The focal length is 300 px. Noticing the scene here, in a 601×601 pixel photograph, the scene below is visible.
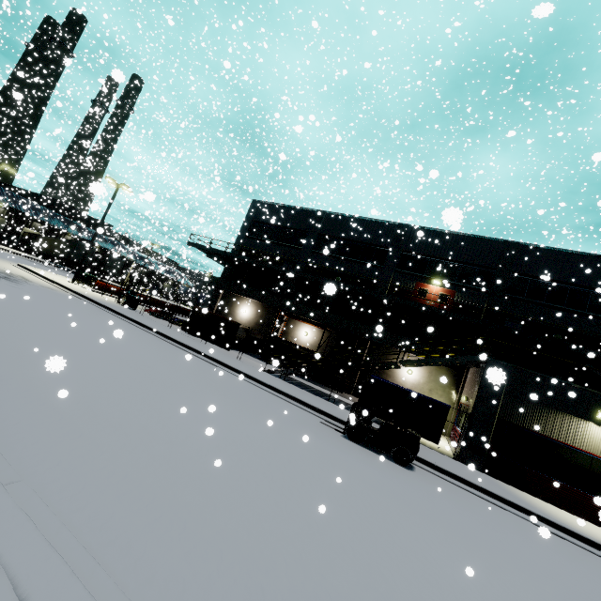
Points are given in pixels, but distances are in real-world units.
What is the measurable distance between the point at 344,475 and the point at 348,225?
23543 millimetres

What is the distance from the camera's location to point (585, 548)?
9008 mm

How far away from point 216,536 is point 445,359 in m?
14.1

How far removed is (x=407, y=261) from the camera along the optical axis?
25.2 metres

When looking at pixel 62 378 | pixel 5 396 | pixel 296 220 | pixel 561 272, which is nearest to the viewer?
pixel 5 396

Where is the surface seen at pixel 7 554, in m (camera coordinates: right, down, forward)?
(-2.45, 2.12, 2.51)

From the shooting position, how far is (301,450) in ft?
27.3

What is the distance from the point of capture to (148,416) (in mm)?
6820

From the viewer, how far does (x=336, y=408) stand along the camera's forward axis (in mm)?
15156

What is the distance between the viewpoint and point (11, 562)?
96.7 inches

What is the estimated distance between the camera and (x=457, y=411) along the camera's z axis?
20.6m

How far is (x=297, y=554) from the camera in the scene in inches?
167

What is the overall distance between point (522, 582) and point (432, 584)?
266 centimetres

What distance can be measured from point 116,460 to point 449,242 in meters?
25.6

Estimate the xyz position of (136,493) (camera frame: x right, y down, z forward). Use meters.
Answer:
(-2.32, 2.73, 4.25)

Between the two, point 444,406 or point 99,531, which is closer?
point 99,531

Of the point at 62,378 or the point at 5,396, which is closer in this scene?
the point at 5,396

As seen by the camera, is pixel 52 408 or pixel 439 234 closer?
pixel 52 408

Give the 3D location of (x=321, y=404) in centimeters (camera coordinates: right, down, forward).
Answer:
(103, 505, 1462)

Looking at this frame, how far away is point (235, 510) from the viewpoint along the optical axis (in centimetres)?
468

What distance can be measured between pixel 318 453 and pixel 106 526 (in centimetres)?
604

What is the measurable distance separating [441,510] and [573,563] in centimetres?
346

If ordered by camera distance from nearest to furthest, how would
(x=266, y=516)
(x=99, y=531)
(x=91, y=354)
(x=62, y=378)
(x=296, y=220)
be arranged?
(x=99, y=531)
(x=266, y=516)
(x=62, y=378)
(x=91, y=354)
(x=296, y=220)
